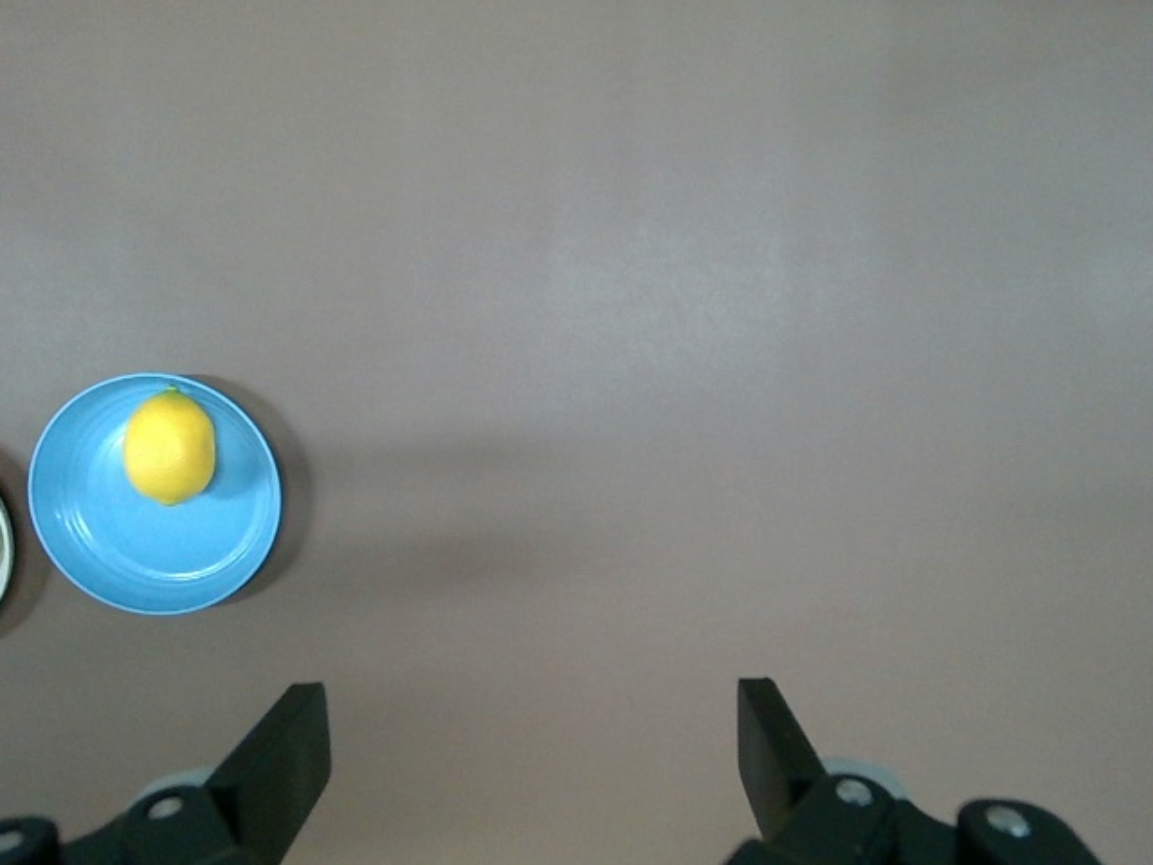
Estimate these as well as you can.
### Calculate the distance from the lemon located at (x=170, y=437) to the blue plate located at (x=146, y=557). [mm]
128 mm

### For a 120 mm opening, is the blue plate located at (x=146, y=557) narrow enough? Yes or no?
no

